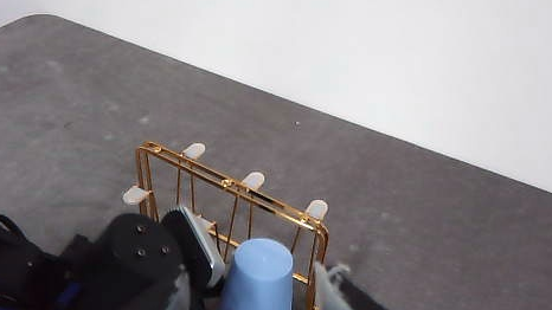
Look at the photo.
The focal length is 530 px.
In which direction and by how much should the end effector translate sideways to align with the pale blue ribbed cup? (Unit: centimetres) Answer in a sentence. The TCP must translate sideways to align with the pale blue ribbed cup, by 0.4 cm left.
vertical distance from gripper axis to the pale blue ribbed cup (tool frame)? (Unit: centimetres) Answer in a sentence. In the gripper frame, the vertical correction needed to align with the pale blue ribbed cup is 20.1 cm down.
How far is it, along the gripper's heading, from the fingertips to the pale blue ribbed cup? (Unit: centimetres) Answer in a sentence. In the gripper's forward direction, the gap from the tips to the pale blue ribbed cup measures 29.5 cm.
